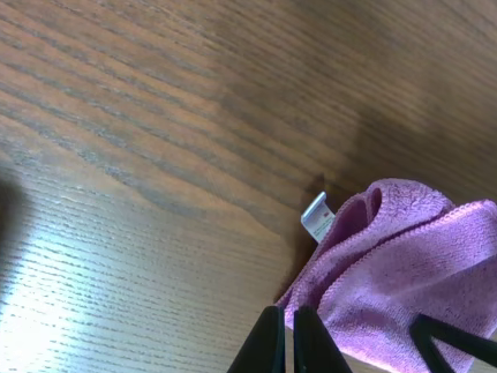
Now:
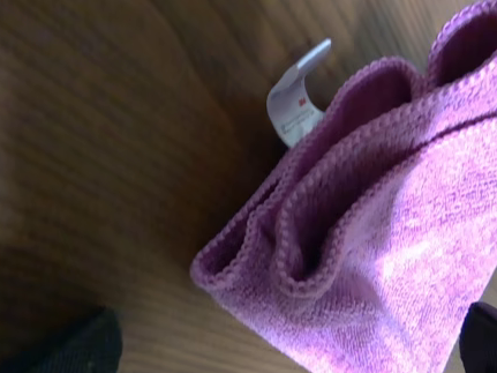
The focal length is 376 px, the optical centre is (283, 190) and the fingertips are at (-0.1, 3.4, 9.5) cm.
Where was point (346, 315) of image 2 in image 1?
[350, 333]
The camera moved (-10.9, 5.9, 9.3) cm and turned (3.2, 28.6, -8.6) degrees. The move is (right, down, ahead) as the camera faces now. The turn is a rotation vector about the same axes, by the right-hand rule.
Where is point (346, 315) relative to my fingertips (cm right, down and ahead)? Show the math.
Match in image 1: (350, 333)
Lens distortion: small
With the camera's turn undone = (350, 333) rotated by (-3.2, -28.6, 8.6) degrees = (131, 361)
Shift in x = 131 − 346 = -215 px
Pixels from centre = 131 − 283 = -152 px
Depth = (focal length × move right − pixels from centre × move ahead) / shift = (376 × (-10.9) − (-152) × 9.3) / (-215) = (-4098.4 − (-1413.6)) / (-215) = -2684.8 / (-215) = 12.5 cm
Right of the camera = (x − centre x) × depth / focal length = (346 − 283) × 12.5 / 376 = 2.1 cm
Down from the camera = (y − centre y) × depth / focal length = (315 − 190) × 12.5 / 376 = 4.2 cm
From the fingertips = (right, down, depth) − fingertips = (2.1, 4.2, 12.5) − (-0.1, 3.4, 9.5) = (2.2, 0.8, 3.0) cm
Between the fingers? no
